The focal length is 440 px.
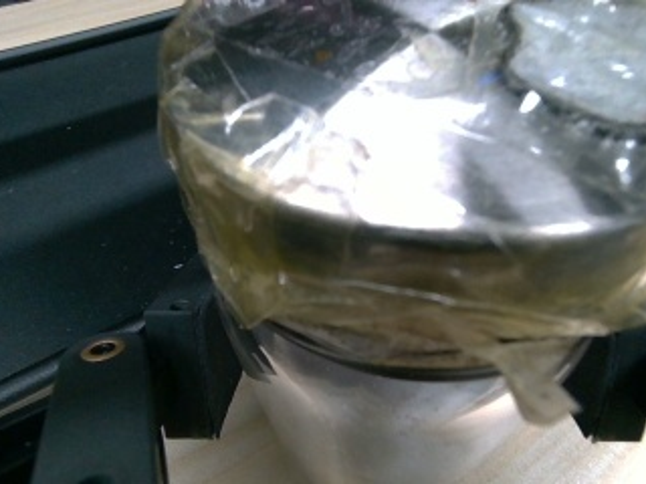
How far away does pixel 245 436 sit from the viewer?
136 millimetres

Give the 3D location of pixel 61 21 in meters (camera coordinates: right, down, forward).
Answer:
(-0.210, -0.178, 0.364)

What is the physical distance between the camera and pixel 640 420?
0.074m

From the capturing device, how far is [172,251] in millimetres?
193

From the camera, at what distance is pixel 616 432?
7.4cm

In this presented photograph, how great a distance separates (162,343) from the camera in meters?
0.075

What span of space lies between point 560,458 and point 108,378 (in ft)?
0.453

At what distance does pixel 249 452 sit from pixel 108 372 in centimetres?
8.2

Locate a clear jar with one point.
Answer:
(447, 202)

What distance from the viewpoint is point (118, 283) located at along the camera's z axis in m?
0.183

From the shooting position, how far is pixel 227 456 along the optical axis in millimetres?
131

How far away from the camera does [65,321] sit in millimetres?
172

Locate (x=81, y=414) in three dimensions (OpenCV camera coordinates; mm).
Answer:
(-31, 22, 59)
